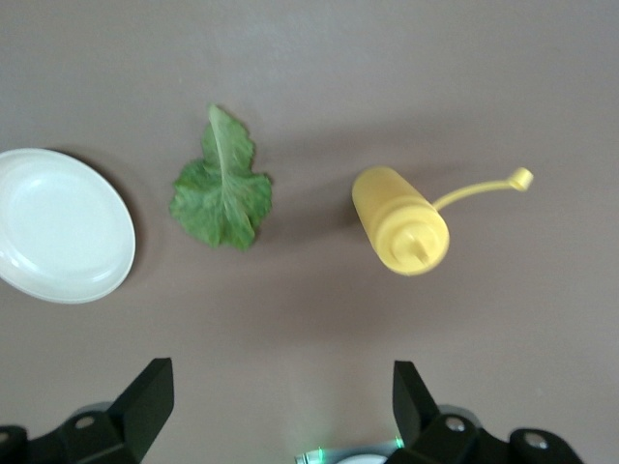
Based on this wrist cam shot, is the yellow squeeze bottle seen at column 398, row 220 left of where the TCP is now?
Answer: no
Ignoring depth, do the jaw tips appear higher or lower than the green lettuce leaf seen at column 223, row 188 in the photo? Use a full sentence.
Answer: In the photo, the jaw tips appear lower than the green lettuce leaf seen at column 223, row 188.
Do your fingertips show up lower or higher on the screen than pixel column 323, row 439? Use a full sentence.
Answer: The fingertips are higher in the 2D image.
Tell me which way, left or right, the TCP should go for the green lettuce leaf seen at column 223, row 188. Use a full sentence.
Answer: To line up with the green lettuce leaf seen at column 223, row 188, the gripper must shift left.
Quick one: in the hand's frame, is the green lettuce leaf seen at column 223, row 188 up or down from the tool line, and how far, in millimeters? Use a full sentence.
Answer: The up/down offset of the green lettuce leaf seen at column 223, row 188 from the tool axis, in the gripper frame, is 79 mm up.
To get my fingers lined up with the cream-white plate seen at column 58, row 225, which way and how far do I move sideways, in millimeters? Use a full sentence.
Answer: The TCP must translate sideways to align with the cream-white plate seen at column 58, row 225, by 306 mm left.
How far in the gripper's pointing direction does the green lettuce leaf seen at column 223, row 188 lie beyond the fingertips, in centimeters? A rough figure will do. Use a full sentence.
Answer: In the gripper's forward direction, the gap from the tips to the green lettuce leaf seen at column 223, row 188 measures 29 cm.
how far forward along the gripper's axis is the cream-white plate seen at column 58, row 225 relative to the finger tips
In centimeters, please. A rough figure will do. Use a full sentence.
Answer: Moving straight along its axis, the tool tip reaches the level of the cream-white plate seen at column 58, row 225 after 31 cm.
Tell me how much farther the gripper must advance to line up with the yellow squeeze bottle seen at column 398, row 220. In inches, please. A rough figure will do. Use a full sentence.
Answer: The forward offset of the yellow squeeze bottle seen at column 398, row 220 from the gripper's fingertips along the tool axis is 6 in.
